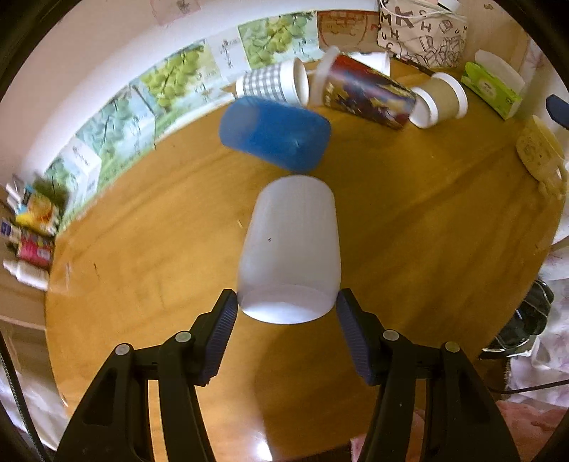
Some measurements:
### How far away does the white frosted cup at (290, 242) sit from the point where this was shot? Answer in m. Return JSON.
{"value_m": 0.107}

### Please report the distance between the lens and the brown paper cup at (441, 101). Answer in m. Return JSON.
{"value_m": 0.183}

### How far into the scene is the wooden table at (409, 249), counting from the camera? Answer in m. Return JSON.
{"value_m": 0.184}

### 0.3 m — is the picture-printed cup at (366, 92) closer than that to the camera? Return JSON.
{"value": true}

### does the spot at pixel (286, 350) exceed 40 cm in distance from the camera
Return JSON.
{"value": false}

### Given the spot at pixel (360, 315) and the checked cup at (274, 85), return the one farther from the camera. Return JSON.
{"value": "checked cup at (274, 85)"}

